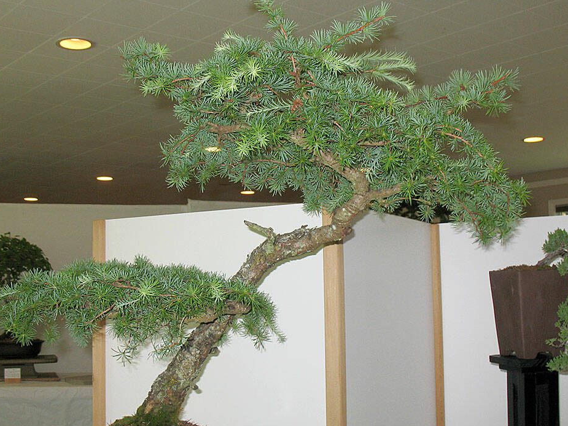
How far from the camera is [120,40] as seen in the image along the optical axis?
2651 mm

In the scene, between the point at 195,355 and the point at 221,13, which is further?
the point at 221,13

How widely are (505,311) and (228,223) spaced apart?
2.32 feet

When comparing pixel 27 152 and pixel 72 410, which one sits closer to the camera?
pixel 72 410

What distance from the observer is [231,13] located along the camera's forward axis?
2.39 meters

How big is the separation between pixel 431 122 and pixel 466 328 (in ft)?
4.49

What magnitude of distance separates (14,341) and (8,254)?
0.44 meters

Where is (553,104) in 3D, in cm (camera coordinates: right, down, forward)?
(149, -60, 378)

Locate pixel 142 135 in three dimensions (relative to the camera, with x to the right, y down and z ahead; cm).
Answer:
(-90, -49, 422)

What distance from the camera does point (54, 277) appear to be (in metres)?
0.78

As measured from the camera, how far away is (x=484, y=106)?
0.82 metres

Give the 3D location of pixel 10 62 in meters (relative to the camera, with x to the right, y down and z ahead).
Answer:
(-1.20, -0.66, 2.88)

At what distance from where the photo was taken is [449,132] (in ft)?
2.51

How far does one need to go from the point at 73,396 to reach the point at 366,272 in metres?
2.02

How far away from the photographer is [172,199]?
22.1 feet

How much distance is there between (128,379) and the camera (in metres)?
1.72

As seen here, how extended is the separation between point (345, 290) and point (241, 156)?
83 centimetres

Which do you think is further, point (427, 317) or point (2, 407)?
point (2, 407)

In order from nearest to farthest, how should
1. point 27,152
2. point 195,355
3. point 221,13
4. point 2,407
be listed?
point 195,355 < point 221,13 < point 2,407 < point 27,152

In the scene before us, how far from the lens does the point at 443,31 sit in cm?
264

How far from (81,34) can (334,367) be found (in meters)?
1.75

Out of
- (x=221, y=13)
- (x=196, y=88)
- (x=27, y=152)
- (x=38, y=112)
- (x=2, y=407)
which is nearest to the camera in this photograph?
(x=196, y=88)

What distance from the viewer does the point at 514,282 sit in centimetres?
160
